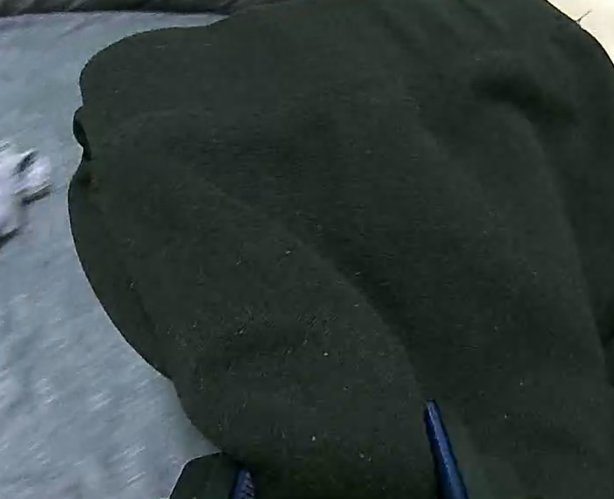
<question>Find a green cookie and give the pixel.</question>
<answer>This image doesn't seem to have a green cookie in it.</answer>
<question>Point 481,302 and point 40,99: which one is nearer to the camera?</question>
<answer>Point 481,302</answer>
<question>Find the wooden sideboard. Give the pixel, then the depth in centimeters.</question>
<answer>There isn't a wooden sideboard in this view.</answer>
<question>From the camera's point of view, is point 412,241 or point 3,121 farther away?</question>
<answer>Point 3,121</answer>
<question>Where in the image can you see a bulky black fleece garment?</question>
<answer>389,215</answer>
